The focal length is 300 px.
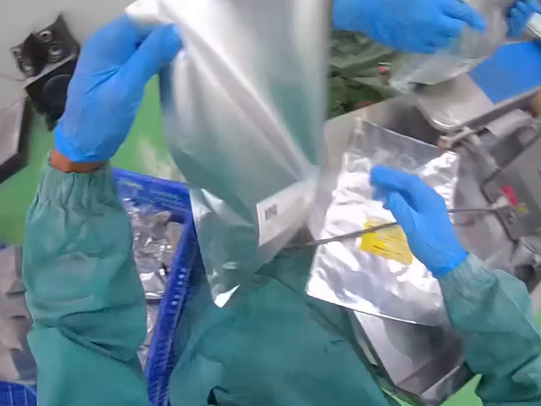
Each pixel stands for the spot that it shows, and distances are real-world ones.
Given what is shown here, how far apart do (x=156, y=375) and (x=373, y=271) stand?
1.633ft

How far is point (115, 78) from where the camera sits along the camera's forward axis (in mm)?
158

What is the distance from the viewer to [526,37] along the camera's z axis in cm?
48.9

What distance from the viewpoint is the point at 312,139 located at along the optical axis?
275 mm

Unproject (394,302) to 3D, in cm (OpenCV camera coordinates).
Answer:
(19.0, 15.7, 42.7)

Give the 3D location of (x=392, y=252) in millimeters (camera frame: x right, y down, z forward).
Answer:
(205, 84, 476)

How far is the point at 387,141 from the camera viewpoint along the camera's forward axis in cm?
53.9

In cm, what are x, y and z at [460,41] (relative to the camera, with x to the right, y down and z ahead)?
(22.6, -19.6, 27.4)

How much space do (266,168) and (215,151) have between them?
0.05 metres

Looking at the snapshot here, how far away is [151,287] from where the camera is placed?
2.324ft

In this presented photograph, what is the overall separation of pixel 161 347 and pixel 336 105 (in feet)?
2.98

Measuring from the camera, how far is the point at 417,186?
326 millimetres

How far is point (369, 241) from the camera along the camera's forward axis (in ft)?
1.58

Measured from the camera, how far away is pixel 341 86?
934 millimetres

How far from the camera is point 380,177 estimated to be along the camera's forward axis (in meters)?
0.36

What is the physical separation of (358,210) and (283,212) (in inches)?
9.39
